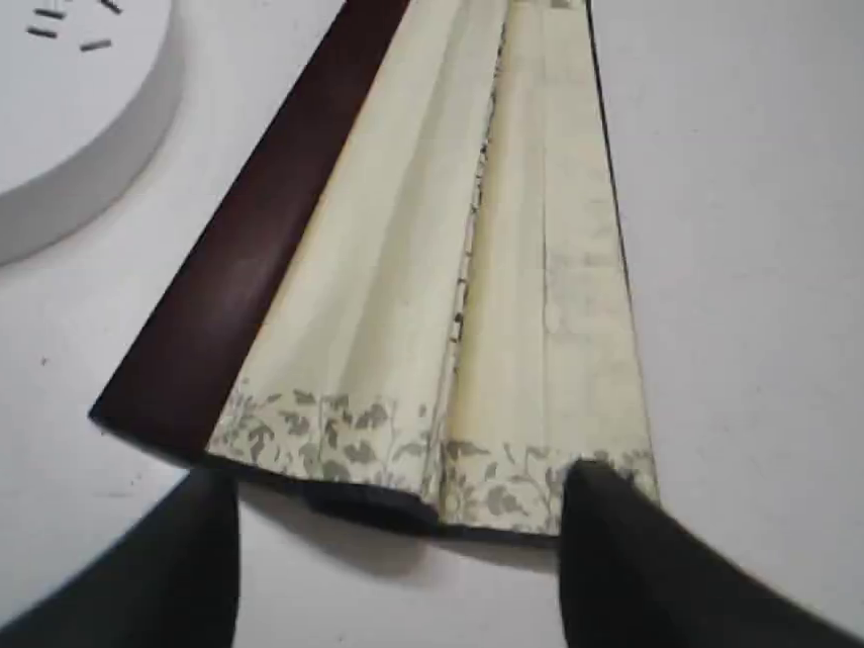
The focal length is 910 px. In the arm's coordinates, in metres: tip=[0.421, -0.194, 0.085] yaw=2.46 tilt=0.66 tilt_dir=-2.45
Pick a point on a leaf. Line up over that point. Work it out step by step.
Leaf: pixel (334, 471)
Where the gripper would land: (326, 562)
Offset right in the picture ≈ -0.001 m
Offset up in the picture ≈ 0.020 m
Picture right, in the arm's axes = (cos(yaw), sin(yaw)) = (cos(2.46), sin(2.46)) = (-0.777, 0.630)
Picture up, in the arm's axes = (-sin(yaw), cos(yaw)) = (-0.630, -0.777)
Move = offset right × picture right + offset up × picture up = -0.001 × (-0.777, 0.630) + 0.020 × (-0.630, -0.777) = (-0.012, -0.016) m
Target = tip + move = (0.421, -0.194) + (-0.012, -0.016) = (0.409, -0.210) m
Length of the move = √((-0.012)² + (-0.016)²) = 0.02000 m
Already lined up (within 0.02 m)? 0.02000 ≥ 0.02, so no
